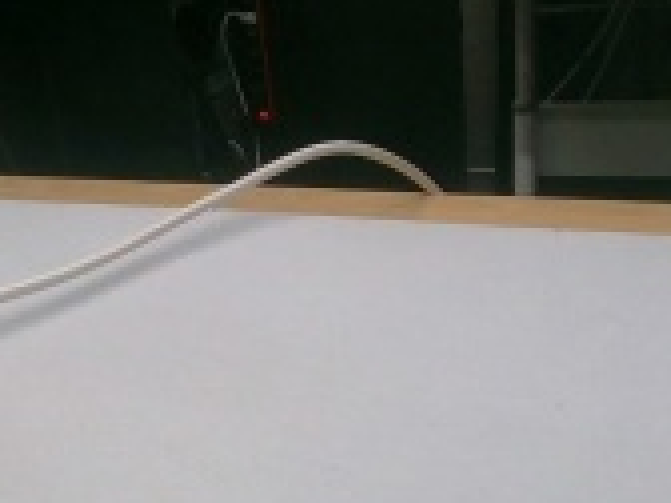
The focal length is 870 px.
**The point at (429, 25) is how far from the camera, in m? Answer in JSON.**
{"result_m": 2.017}

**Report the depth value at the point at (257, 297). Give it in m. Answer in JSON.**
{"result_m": 0.400}

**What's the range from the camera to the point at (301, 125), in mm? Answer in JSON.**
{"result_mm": 2267}

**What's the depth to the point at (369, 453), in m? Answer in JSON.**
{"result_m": 0.282}

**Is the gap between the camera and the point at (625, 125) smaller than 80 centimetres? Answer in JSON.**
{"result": false}

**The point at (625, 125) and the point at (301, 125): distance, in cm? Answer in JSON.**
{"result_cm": 82.7}

